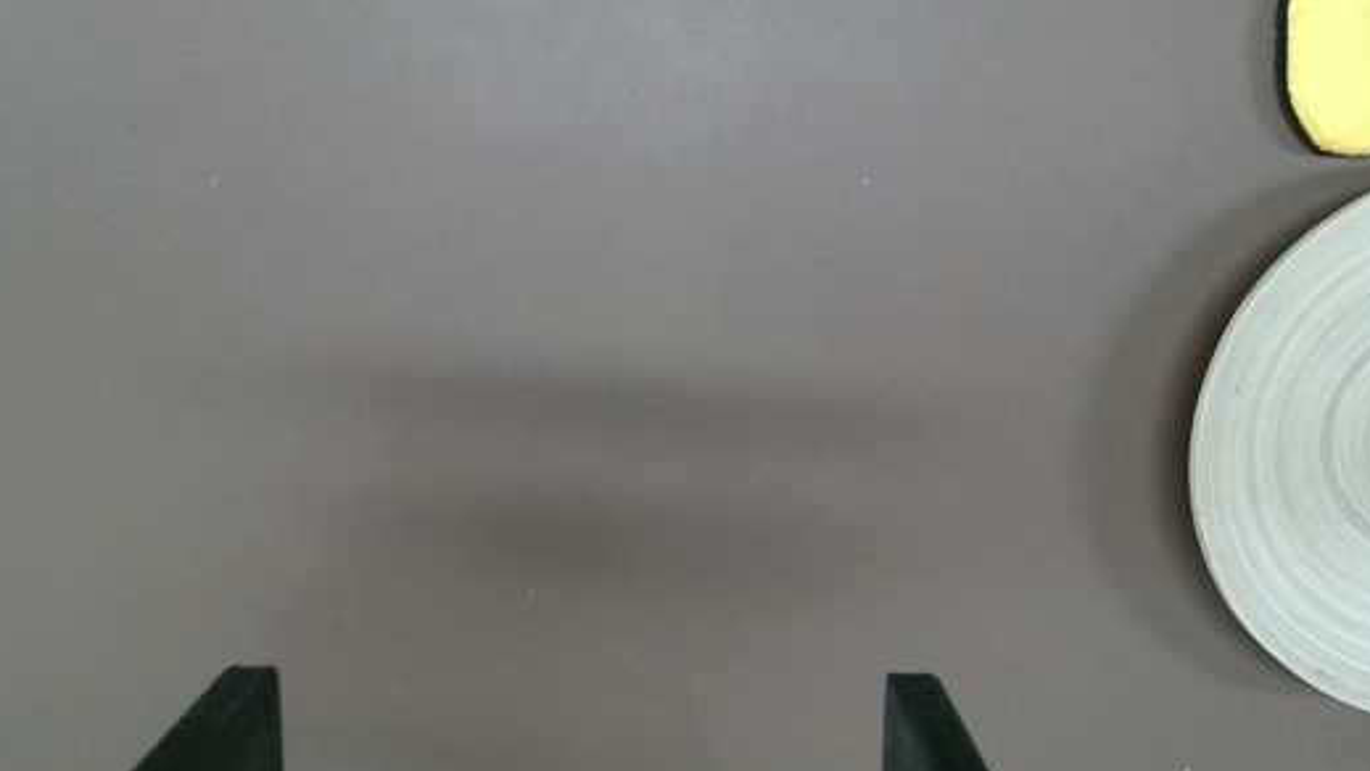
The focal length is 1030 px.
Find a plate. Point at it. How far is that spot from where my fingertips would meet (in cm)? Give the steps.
Where the fingertips would meet: at (588, 691), depth ≈ 16.4 cm
Plate: at (1339, 439), depth ≈ 53.8 cm
Ahead = object depth - fingertip depth = 53.8 - 16.4 = 37.4 cm
Right of the fingertips ≈ 37.5 cm
Down from the fingertips ≈ 1.0 cm
Total distance = √(ahead² + right² + down²) = √(37.4² + 37.5² + 1.0²) = 53.0 cm
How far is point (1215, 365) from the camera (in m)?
0.534
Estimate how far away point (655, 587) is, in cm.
56.5
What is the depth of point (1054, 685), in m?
0.573
